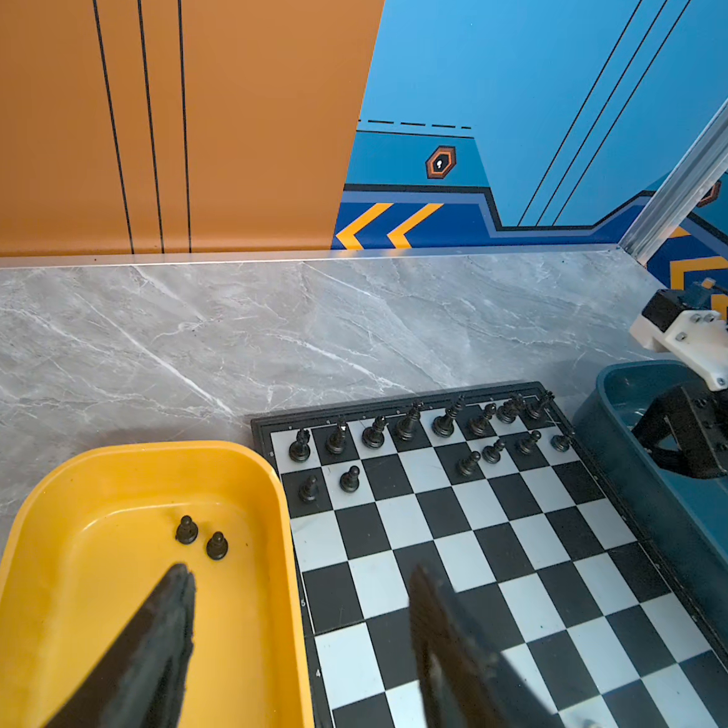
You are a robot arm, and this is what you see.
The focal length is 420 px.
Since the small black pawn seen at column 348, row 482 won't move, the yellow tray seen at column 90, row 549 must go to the right in the image to meet it.
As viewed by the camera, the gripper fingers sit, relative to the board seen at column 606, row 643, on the left.
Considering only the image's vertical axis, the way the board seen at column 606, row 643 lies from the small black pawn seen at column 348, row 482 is down.
